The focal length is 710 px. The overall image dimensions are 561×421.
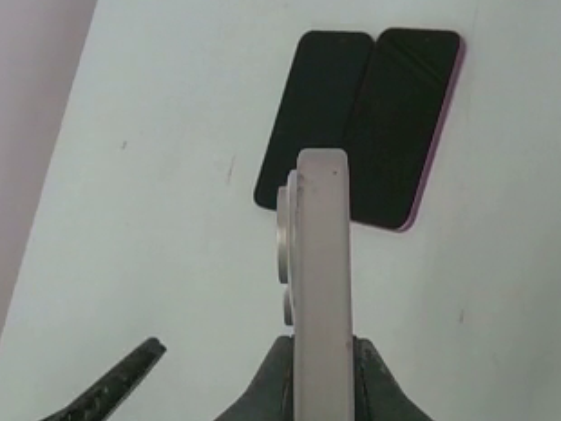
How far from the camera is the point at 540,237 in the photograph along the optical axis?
43.4 cm

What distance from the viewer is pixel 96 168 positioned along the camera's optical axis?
27.88 inches

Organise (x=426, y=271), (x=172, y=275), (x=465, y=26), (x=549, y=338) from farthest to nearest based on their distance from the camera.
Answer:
1. (x=172, y=275)
2. (x=465, y=26)
3. (x=426, y=271)
4. (x=549, y=338)

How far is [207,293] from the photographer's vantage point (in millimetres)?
583

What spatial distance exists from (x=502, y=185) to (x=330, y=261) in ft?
1.23

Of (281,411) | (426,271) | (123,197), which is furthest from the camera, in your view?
(123,197)

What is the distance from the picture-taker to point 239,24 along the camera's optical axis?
64.1 centimetres

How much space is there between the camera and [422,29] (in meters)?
0.52

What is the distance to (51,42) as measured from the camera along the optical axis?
807 millimetres

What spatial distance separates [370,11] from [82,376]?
403mm

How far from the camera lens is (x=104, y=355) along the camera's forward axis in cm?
63.6

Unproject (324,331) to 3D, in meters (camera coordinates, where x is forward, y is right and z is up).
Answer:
(0.105, 0.007, -0.018)

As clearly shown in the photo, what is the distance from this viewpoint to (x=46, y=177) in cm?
75.5

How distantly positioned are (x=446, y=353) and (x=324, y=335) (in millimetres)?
367

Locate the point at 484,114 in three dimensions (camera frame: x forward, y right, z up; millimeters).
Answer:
(480, 139, 65)

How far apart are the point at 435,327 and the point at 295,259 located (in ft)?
1.21

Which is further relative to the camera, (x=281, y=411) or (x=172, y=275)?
(x=172, y=275)

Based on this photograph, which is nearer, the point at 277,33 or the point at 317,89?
the point at 317,89

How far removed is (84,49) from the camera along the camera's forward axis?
0.77m

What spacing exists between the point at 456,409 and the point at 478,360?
34 mm

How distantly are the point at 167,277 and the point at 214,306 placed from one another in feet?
0.20

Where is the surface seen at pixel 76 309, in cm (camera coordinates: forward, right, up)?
(67.2, -19.0, -9.4)
